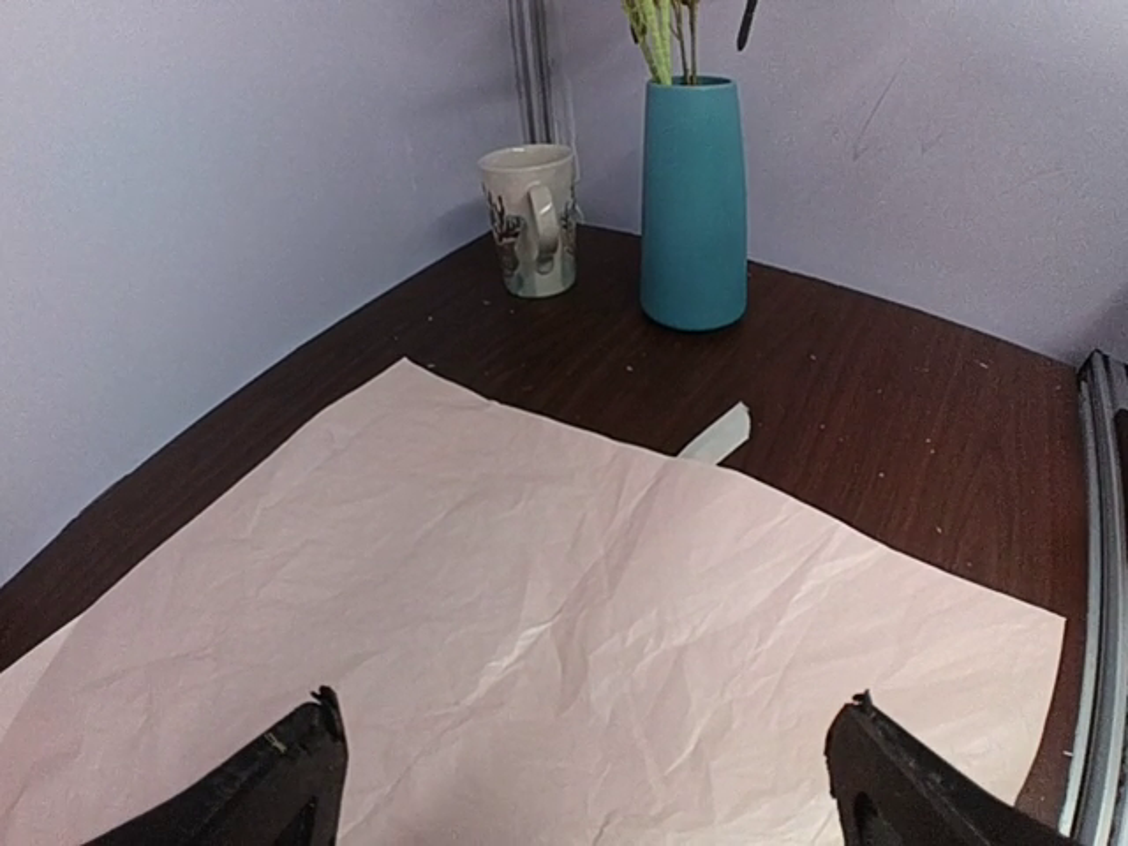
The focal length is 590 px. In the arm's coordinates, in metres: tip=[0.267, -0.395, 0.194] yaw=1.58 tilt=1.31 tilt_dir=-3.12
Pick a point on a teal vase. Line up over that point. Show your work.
Teal vase: at (695, 192)
Spot straight below the gripper: below the picture
Gap right in the picture ≈ 0.081 m
Gap up in the picture ≈ 0.414 m
Picture right, in the arm's axes = (cos(yaw), sin(yaw)) = (cos(1.58), sin(1.58)) = (-0.009, 1.000)
Picture up, in the arm's axes = (-sin(yaw), cos(yaw)) = (-1.000, -0.009)
Move = gap right · picture right + gap up · picture up = 0.081 · (-0.009, 1.000) + 0.414 · (-1.000, -0.009) = (-0.415, 0.077) m
Target = tip + move = (0.267, -0.395) + (-0.415, 0.077) = (-0.148, -0.318) m
Distance to move = √((-0.415)² + 0.077²) = 0.422 m
Lined up to begin with (within 0.02 m)? 0.422 ≥ 0.02, so no
